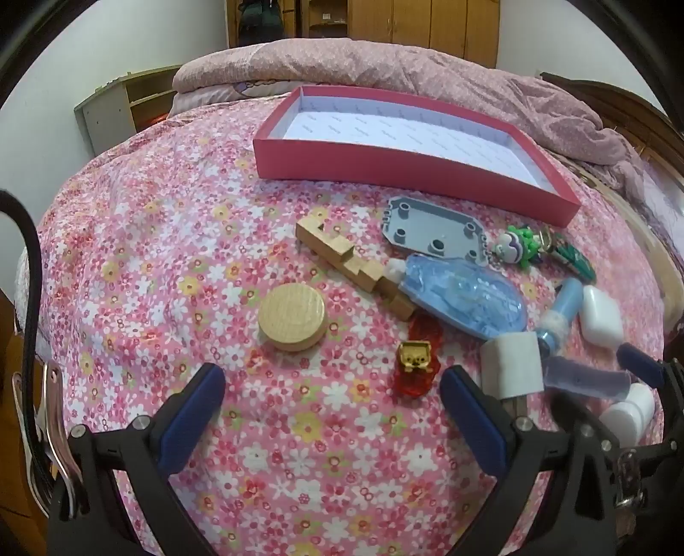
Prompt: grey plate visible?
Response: yes

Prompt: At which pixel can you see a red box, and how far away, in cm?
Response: 398,165, 15.4 centimeters

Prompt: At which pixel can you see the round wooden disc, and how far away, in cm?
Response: 293,317, 11.1 centimeters

